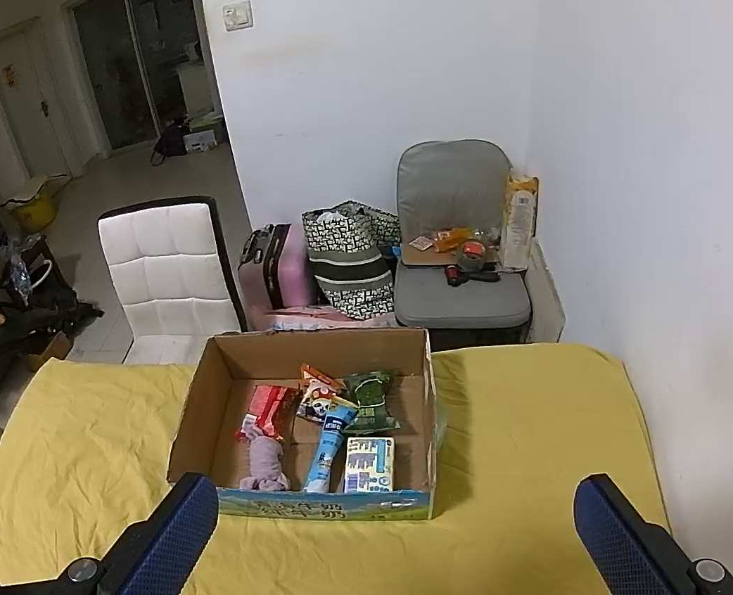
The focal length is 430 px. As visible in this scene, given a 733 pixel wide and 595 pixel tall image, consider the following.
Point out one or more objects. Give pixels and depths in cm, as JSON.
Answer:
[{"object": "box", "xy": [205, 417], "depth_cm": 57.3}]

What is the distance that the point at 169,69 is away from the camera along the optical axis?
12.045 ft

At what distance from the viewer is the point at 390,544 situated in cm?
46.9

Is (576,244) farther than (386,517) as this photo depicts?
Yes

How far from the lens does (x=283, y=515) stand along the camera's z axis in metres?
0.49

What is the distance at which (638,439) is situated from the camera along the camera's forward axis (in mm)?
489

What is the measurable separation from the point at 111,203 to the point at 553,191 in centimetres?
332.7

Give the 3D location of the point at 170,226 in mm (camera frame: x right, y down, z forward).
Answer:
(-498, -192, 1021)

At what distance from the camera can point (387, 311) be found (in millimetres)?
1286

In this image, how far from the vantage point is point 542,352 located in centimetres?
64.6

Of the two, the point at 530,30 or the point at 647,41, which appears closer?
the point at 647,41

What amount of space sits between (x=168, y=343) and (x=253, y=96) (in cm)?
79.5

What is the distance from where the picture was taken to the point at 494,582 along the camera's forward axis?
408mm

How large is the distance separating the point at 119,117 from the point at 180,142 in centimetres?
116.3

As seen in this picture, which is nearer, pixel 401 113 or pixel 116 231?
pixel 116 231

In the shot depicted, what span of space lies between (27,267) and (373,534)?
241.7 cm

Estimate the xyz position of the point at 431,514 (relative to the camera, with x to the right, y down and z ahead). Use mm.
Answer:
(77, 261, 474)

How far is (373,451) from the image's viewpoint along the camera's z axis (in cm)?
51.8
